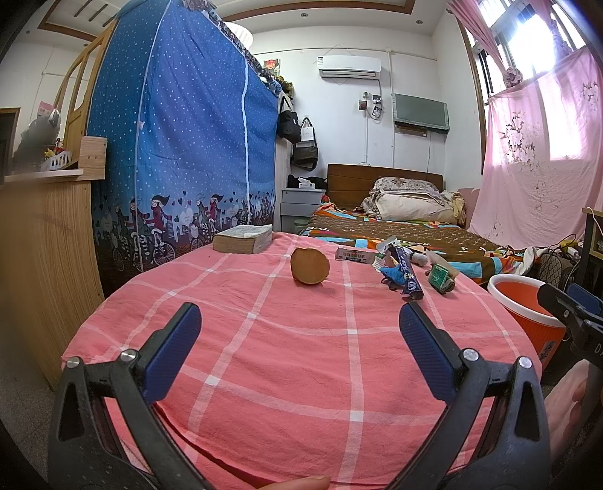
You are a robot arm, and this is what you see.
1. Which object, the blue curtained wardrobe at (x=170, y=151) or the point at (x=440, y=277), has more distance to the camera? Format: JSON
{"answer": "blue curtained wardrobe"}
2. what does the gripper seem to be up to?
it's open and empty over a cloth-covered surface, maybe about to pick up one of the items there.
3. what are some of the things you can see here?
checked cloth, bin, curtains, bed, air conditioner, hanging bags
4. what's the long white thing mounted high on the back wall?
it's an air conditioner.
